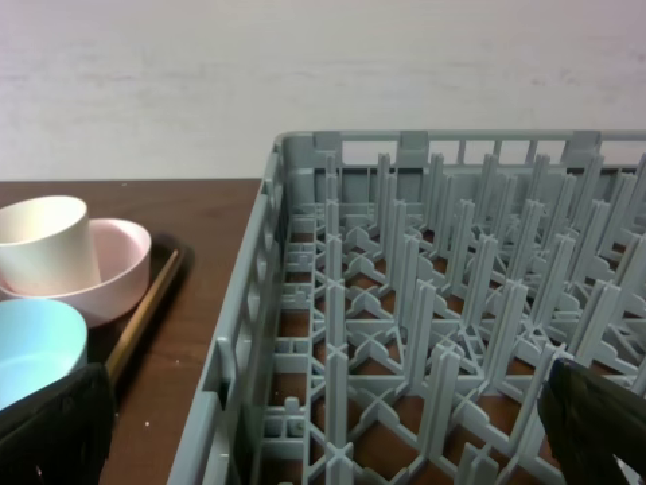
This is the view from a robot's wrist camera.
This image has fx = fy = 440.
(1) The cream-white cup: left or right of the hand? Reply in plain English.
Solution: Aligning the TCP with the cream-white cup requires a shift to the left.
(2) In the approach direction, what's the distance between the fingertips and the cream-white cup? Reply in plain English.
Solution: The gripper's remaining advance to be level with the cream-white cup is 23.8 cm.
